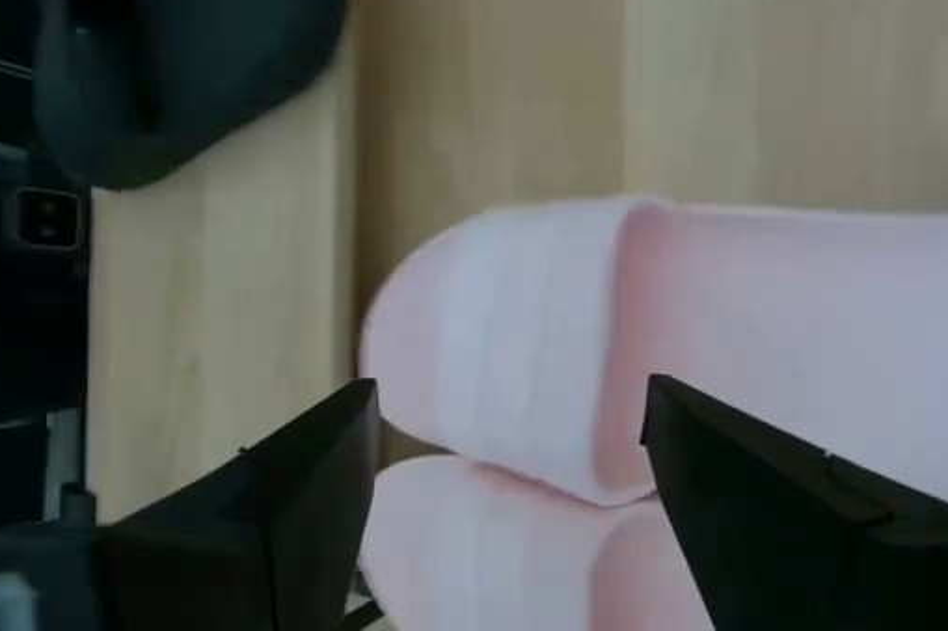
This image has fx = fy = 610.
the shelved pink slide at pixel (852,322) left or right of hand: Right
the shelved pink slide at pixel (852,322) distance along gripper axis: 6.3 cm
